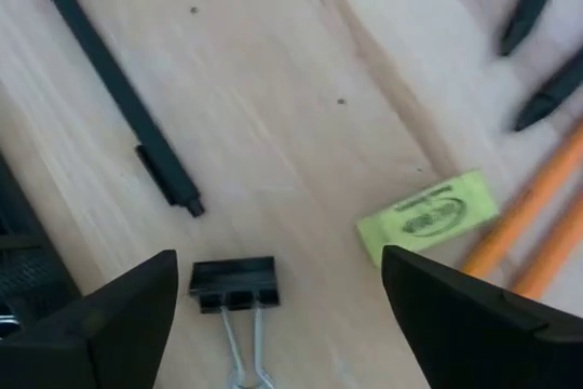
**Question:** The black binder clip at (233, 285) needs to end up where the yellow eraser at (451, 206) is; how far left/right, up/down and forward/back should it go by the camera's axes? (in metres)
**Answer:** right 0.081, up 0.029, forward 0.001

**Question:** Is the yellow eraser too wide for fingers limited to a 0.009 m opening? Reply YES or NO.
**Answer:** YES

